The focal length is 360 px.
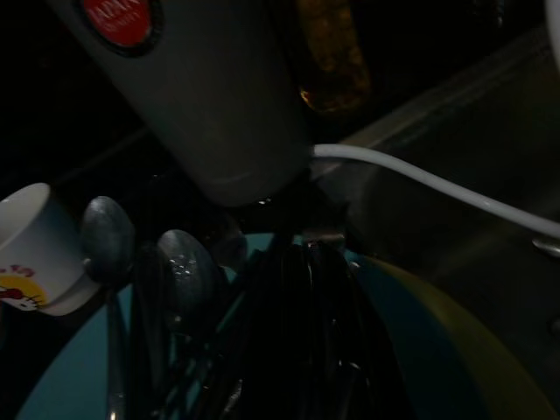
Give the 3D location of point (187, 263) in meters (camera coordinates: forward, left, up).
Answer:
(0.149, 0.037, -0.024)

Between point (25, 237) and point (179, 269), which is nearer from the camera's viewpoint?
point (179, 269)

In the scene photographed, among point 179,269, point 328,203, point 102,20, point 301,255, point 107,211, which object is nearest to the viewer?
point 301,255

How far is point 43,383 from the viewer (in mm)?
172

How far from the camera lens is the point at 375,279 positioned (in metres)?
0.133

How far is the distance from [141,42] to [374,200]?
19.8 centimetres

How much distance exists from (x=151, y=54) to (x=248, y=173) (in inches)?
3.88

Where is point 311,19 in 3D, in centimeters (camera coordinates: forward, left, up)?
(26.5, -2.6, 14.1)

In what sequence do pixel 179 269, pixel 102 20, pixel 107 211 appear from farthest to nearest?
pixel 107 211 → pixel 102 20 → pixel 179 269

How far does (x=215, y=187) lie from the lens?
0.265 m

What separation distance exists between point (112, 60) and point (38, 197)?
13.0cm

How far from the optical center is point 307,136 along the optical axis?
28.6cm

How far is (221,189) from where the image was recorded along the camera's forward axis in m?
0.265

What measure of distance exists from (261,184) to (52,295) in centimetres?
16.9

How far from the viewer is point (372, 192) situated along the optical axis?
287 millimetres

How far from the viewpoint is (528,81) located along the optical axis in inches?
11.95

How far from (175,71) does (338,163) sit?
0.153 metres

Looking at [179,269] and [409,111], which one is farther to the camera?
[409,111]

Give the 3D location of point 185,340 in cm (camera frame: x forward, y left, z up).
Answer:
(13.3, 3.4, -5.0)

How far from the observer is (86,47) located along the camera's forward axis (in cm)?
19.6

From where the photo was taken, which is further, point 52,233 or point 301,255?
point 52,233

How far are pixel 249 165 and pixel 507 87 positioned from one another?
0.237 metres

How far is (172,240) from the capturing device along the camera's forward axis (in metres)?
0.155
